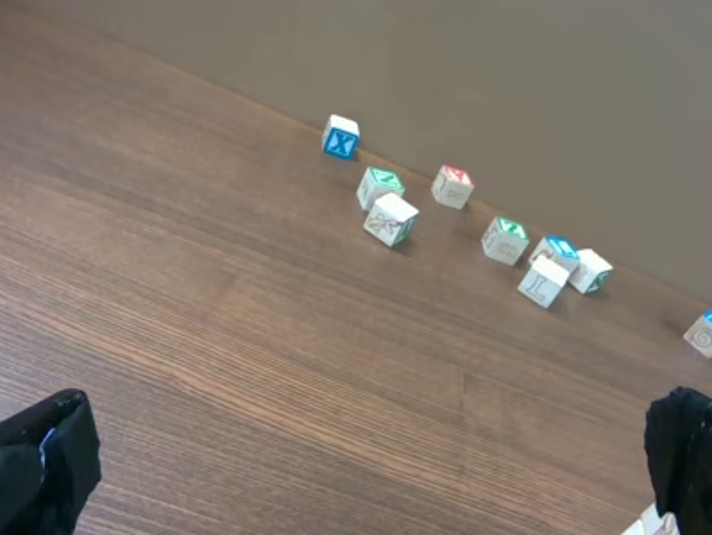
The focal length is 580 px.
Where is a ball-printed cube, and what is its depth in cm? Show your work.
Pixel: (390, 219)
Endpoints: (377, 238), (404, 200)
Apparent span = √((404 − 377)² + (238 − 200)²) = 47 px
Actual span ≈ 3.9 cm
Depth = focal length × actual span ÷ apparent span = 580 × 3.9 ÷ 47 = 48.1 cm
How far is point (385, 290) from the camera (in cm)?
42.7
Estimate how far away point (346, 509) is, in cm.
26.9
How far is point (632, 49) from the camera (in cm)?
54.4
